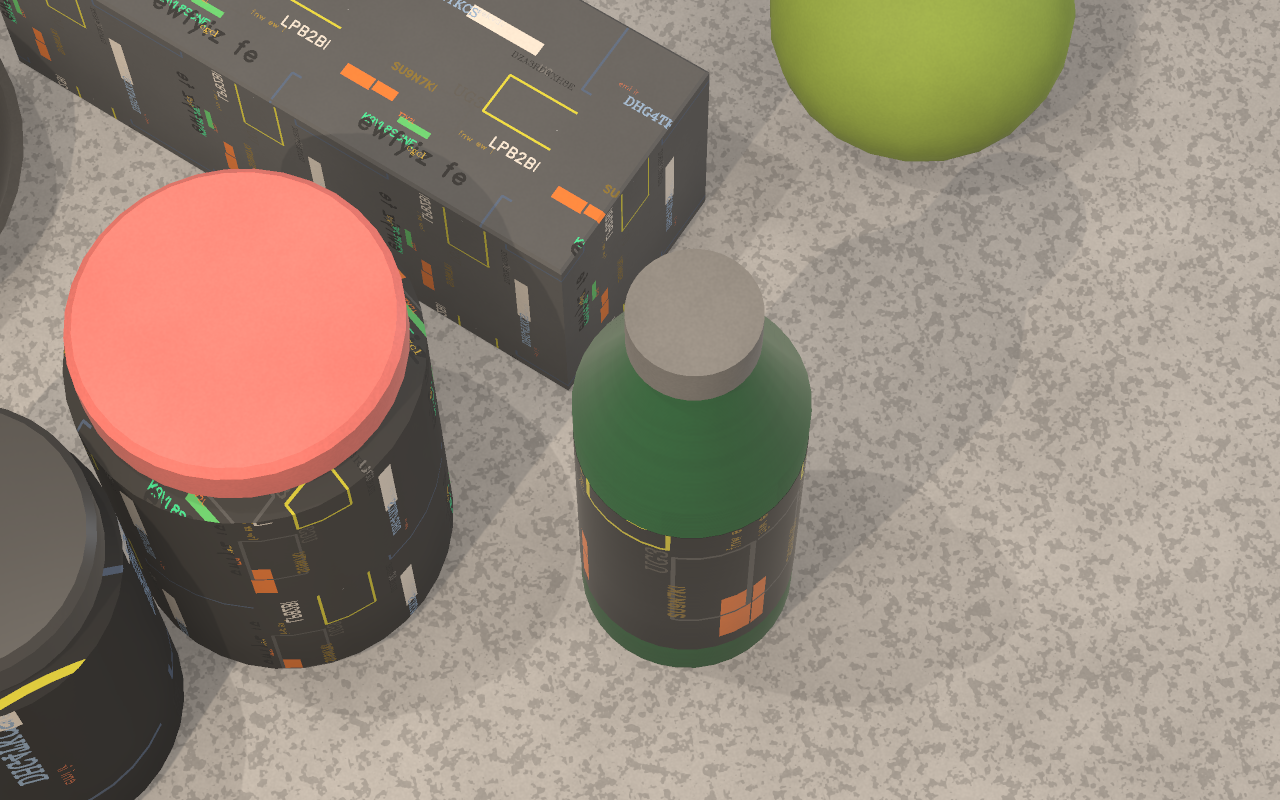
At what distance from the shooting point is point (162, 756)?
0.77m

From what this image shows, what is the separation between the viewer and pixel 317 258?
2.260ft

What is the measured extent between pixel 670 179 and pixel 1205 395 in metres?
0.15

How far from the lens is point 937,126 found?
0.80 m

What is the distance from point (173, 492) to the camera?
68.4 cm

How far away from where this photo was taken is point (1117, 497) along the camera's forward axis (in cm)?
80.4

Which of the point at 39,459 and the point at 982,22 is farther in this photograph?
the point at 982,22

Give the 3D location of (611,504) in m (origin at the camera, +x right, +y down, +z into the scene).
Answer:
(-0.007, 0.024, 0.700)

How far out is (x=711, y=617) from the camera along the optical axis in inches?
29.59

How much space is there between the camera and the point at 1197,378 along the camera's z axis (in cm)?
81.8

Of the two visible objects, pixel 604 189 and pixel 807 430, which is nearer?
pixel 807 430

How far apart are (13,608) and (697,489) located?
15.2cm

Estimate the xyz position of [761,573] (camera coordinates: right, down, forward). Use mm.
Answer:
(29, 42, 739)

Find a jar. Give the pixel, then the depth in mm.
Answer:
[262, 415], 674 mm

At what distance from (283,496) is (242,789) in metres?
0.12

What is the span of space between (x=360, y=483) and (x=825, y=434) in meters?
0.17

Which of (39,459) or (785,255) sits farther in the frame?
(785,255)

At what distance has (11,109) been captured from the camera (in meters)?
0.81
